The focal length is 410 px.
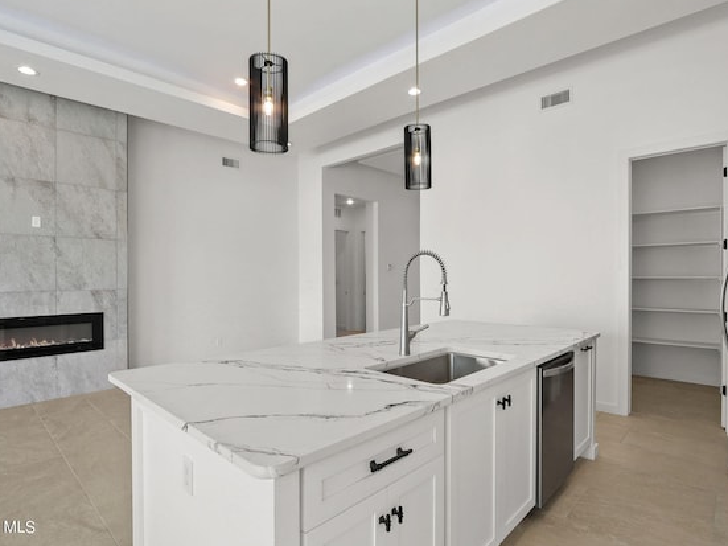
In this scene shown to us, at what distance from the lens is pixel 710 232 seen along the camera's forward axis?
4.47 meters

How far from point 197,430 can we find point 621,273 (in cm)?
373

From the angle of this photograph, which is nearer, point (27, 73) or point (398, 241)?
point (27, 73)

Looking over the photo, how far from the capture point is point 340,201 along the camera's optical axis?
26.8 ft

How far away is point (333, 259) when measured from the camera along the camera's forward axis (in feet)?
22.0

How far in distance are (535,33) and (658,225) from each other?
118 inches

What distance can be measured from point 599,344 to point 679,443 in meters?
0.96

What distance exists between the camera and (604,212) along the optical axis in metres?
3.73

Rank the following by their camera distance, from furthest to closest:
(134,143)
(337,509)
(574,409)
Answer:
(134,143) → (574,409) → (337,509)

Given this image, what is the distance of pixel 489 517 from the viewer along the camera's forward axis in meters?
1.67

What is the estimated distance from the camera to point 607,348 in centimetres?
369

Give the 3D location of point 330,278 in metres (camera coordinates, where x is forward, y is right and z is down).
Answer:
(6.66, -0.53, 0.08)

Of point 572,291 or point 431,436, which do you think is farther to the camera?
point 572,291

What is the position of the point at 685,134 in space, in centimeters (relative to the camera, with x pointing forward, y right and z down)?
(333, 261, -113)

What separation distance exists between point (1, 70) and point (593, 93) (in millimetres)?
5286

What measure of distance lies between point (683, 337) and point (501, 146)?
2999mm

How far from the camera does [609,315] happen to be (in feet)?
12.1

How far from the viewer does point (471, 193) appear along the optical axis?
15.4ft

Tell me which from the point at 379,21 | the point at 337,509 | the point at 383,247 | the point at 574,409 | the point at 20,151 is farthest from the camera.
the point at 383,247

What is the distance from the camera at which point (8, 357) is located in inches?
156

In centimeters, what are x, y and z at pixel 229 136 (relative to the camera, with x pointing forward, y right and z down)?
(546, -178, -180)

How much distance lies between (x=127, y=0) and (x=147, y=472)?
3.34 meters

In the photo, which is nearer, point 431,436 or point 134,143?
point 431,436
